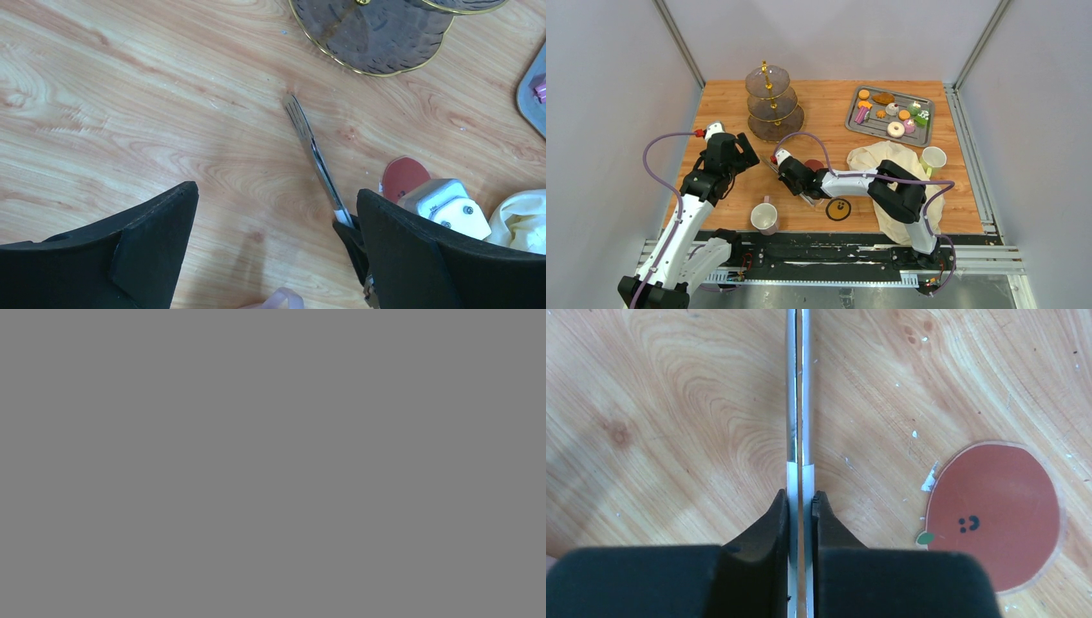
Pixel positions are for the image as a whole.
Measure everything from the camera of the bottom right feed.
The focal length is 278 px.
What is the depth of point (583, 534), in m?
0.154
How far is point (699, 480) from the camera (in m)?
0.153
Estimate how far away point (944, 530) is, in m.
0.157
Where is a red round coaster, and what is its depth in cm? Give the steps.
Position in the image: (991, 515)
Opposite edges: (938, 475), (1061, 549)
Span in the image = √((1061 − 938)² + (549 − 475)²) = 144 px
Actual span ≈ 8.5 cm
Distance = focal length × actual span / span in the image = 278 × 8.5 / 144 = 16.4 cm
